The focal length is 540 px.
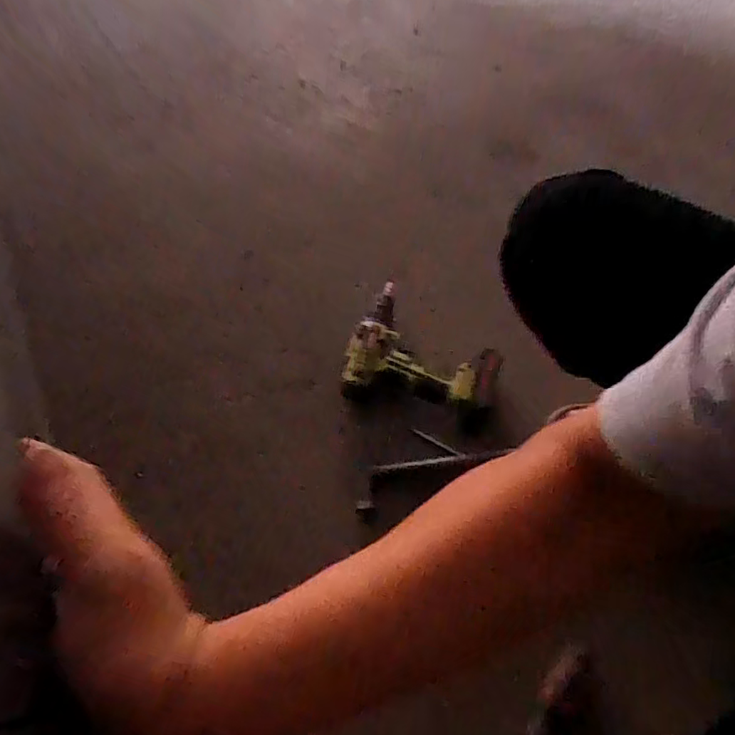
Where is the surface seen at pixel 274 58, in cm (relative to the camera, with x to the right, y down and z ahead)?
(-19.9, -66.3, 114.6)

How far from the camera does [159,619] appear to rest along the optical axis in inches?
9.56

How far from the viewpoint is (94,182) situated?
39.73 inches

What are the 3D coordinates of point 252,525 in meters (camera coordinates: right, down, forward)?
(-0.156, 0.215, 0.724)

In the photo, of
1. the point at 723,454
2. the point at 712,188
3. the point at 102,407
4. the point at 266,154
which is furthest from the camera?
the point at 266,154

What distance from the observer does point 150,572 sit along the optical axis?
24.9 centimetres

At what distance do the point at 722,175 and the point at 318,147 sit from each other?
77.8 centimetres

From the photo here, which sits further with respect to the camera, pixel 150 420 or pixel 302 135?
pixel 302 135

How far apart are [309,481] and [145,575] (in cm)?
49.2

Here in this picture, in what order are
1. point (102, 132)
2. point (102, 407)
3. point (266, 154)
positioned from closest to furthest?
1. point (102, 407)
2. point (102, 132)
3. point (266, 154)

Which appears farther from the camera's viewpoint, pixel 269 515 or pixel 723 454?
pixel 269 515

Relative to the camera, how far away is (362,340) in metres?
0.754

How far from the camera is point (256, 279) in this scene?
89.8 centimetres

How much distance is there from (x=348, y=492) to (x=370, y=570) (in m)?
0.454

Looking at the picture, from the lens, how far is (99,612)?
0.233 metres

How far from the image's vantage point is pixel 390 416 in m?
0.737

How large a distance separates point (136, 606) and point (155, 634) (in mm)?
15

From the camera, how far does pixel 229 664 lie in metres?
0.250

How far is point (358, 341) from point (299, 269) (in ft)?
0.777

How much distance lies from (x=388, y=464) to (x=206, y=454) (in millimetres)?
249

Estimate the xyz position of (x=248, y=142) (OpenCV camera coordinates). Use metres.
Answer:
(-0.259, -0.490, 1.168)

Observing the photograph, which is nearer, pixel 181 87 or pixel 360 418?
pixel 360 418

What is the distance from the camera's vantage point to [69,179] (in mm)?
1009
